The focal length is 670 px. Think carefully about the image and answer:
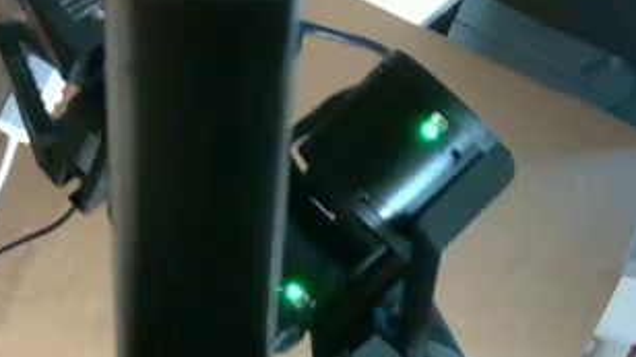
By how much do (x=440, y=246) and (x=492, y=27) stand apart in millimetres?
1054

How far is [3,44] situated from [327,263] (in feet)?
0.621

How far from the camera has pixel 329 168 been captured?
0.893 ft

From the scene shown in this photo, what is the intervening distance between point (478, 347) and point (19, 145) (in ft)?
2.267

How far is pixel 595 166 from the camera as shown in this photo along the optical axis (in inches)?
41.04

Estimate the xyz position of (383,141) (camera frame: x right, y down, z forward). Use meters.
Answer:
(0.023, -0.014, 0.268)

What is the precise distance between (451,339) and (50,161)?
0.193 meters

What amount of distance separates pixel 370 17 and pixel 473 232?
34.0 cm

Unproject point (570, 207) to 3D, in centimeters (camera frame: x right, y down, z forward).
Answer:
(34.9, 4.3, 103.0)

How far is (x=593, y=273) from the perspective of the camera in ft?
3.366

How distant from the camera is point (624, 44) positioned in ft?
4.439

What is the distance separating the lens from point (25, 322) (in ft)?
2.971

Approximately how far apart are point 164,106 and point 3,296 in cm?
90.0

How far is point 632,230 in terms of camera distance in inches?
41.00

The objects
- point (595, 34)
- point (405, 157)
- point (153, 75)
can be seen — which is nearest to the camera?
point (153, 75)

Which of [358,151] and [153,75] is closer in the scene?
[153,75]

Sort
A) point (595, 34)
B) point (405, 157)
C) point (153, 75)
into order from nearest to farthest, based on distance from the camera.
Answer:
point (153, 75)
point (405, 157)
point (595, 34)

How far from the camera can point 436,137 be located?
267 millimetres

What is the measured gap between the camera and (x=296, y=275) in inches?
10.77

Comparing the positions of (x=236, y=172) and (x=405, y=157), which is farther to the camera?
(x=405, y=157)

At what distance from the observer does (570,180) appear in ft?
3.391

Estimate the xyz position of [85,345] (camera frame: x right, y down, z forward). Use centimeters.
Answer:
(-33.5, 24.2, 92.0)
